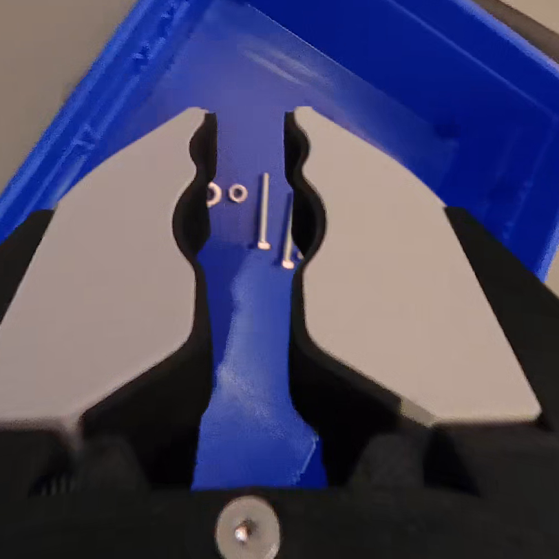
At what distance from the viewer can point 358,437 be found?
0.258ft

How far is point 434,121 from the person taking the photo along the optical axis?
34.6 centimetres

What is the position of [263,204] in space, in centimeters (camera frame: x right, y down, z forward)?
(-1.0, -4.6, 31.8)

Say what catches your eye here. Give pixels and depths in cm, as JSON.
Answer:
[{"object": "blue bin", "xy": [383, 1], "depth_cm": 26.0}]

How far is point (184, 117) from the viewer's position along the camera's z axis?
11.7 centimetres

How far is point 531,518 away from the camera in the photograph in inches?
2.49

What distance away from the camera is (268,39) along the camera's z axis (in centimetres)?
31.6

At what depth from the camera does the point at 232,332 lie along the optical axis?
32.6cm

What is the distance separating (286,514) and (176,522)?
1.0 centimetres

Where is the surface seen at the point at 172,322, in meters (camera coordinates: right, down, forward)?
(-0.015, 0.005, 0.078)

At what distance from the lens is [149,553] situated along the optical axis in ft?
0.183

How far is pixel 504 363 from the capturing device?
76 mm
